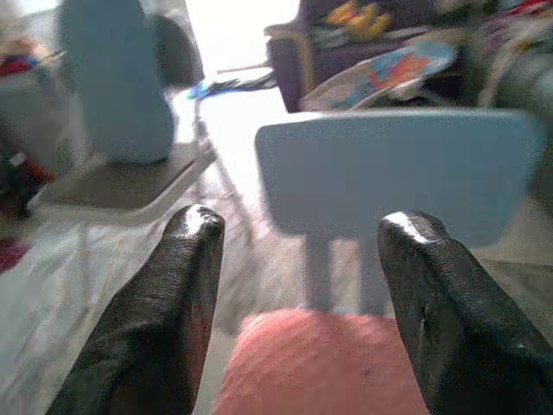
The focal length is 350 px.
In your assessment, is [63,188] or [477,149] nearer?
[477,149]

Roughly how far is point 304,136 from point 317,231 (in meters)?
0.138

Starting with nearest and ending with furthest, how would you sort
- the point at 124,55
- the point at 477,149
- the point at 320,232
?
1. the point at 477,149
2. the point at 320,232
3. the point at 124,55

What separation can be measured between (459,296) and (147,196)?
31.12 inches

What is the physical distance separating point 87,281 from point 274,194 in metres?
0.809

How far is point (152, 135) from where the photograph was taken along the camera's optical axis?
0.868 m

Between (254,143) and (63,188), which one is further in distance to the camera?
(63,188)

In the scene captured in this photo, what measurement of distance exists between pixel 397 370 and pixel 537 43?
113.9 centimetres

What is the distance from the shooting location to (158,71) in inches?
33.33

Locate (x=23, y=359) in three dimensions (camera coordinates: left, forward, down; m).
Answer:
(0.670, 0.920, 0.400)

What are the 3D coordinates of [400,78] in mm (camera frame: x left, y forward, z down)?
(-500, 1452, -530)

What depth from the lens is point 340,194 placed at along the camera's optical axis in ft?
1.553

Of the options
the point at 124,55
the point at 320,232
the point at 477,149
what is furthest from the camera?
the point at 124,55

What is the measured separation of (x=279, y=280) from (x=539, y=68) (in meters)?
0.948

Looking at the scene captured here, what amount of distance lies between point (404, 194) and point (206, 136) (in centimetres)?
59.4

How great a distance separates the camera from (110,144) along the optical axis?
0.910 metres

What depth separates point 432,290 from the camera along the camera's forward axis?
0.070 meters

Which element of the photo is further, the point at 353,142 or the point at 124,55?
the point at 124,55

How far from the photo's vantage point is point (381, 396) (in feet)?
1.342

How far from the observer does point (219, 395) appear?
44.5 cm

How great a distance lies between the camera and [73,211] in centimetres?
79.9

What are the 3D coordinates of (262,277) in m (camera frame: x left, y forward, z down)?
(0.050, 1.023, 0.204)

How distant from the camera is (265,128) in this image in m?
0.462
